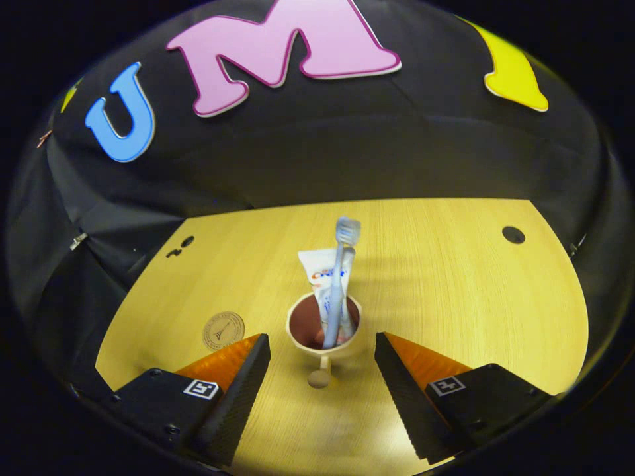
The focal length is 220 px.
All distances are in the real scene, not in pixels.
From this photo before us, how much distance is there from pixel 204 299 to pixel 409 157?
51.1 centimetres

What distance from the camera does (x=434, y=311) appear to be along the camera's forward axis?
24.8 centimetres

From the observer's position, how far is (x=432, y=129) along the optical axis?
0.918 feet

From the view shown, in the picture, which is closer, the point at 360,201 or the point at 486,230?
the point at 486,230

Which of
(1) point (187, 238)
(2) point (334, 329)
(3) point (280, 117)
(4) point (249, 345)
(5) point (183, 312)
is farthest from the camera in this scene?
(1) point (187, 238)

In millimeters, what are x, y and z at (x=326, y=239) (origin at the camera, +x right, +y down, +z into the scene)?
(18, 4, 426)

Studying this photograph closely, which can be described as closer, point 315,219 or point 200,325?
point 200,325

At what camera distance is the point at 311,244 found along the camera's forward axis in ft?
1.400

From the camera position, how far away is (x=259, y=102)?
0.283m

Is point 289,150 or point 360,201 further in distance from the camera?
point 360,201

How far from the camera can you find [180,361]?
0.875 feet

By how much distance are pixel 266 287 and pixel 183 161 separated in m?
0.388

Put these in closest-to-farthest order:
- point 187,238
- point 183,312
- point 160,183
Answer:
point 183,312
point 160,183
point 187,238

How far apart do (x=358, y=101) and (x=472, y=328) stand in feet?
1.358

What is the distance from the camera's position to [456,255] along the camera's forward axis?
0.305 metres

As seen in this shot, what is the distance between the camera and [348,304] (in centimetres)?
20.4

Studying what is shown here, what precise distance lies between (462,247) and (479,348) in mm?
201

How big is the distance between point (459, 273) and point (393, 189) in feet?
0.791

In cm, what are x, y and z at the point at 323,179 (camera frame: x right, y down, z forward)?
(1.3, -14.1, 43.8)

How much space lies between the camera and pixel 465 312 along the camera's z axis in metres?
0.228

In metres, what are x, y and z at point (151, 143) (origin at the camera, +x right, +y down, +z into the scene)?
(-0.400, -0.267, 0.347)

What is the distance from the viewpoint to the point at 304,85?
25.3 cm

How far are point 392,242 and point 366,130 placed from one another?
0.230 metres
